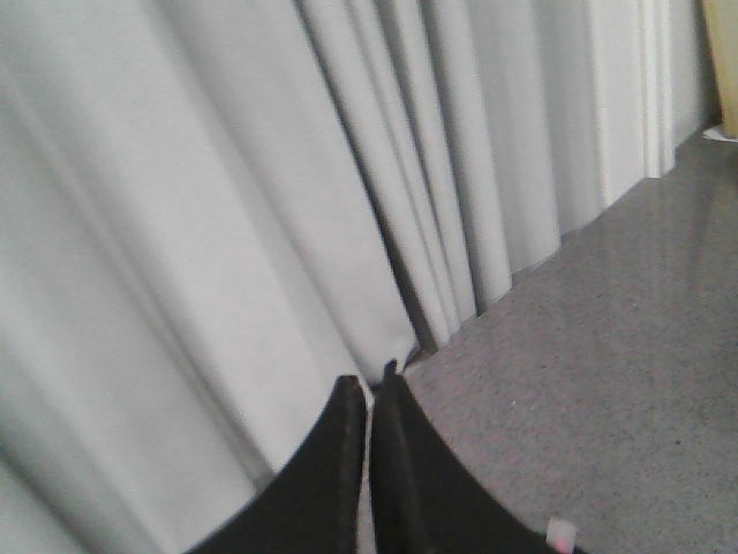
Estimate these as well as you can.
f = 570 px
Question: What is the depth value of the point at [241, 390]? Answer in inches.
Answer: Around 19.8 inches.

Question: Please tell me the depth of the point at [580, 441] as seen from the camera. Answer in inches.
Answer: Around 19.7 inches.

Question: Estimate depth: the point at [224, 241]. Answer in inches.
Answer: Around 17.3 inches.

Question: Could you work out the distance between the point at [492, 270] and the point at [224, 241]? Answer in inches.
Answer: Around 15.6 inches.

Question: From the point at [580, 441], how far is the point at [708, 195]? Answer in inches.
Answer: Around 18.9 inches.

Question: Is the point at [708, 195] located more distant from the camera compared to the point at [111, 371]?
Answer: Yes.

